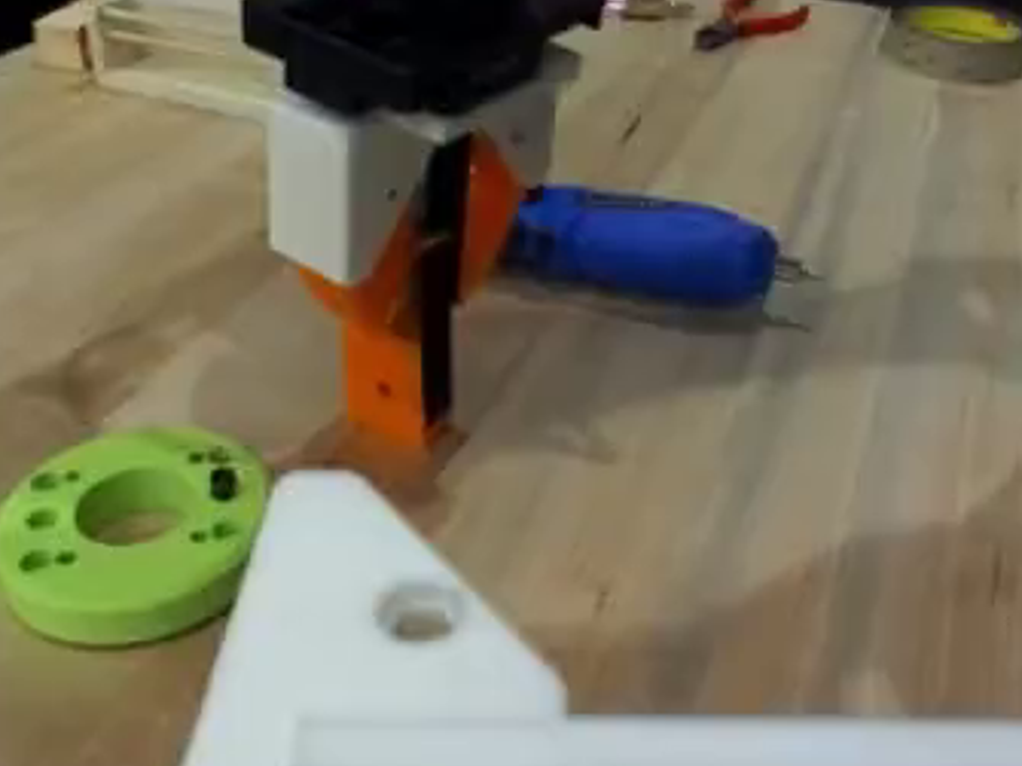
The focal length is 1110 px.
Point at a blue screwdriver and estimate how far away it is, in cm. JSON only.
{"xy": [651, 248], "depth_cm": 50.5}
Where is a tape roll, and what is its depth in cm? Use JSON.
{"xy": [956, 41], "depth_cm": 79.4}
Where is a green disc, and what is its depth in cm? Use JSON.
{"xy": [123, 526], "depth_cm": 38.3}
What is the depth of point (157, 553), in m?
0.350
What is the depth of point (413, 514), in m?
0.399
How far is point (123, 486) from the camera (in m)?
0.383
